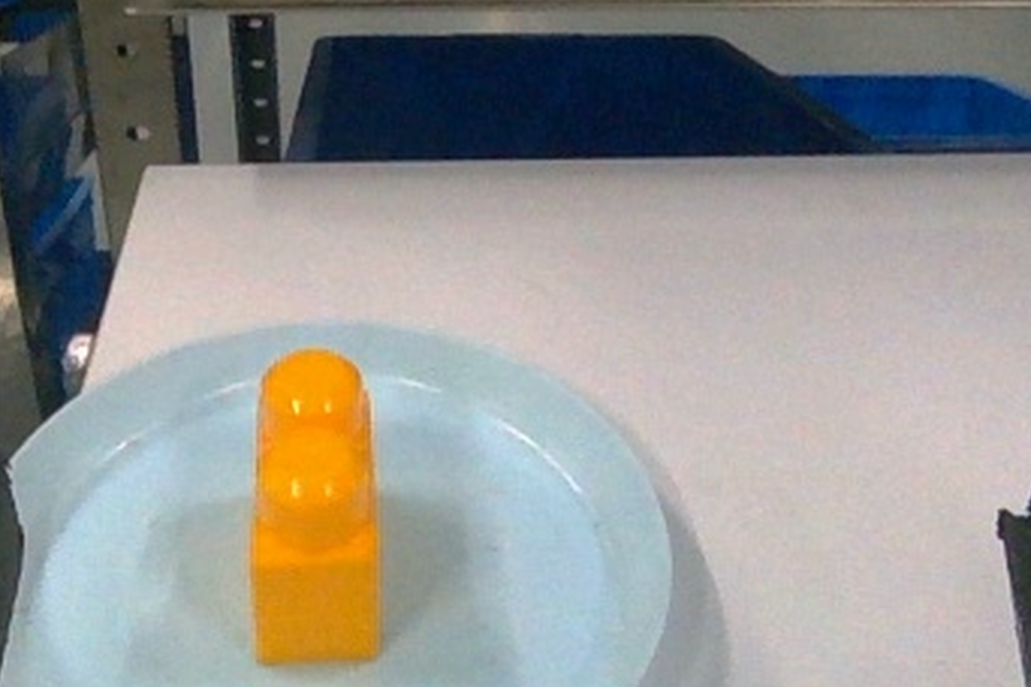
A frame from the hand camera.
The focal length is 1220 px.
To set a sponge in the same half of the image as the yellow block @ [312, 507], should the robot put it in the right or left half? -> Left
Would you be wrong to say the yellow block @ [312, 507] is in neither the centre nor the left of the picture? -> Yes
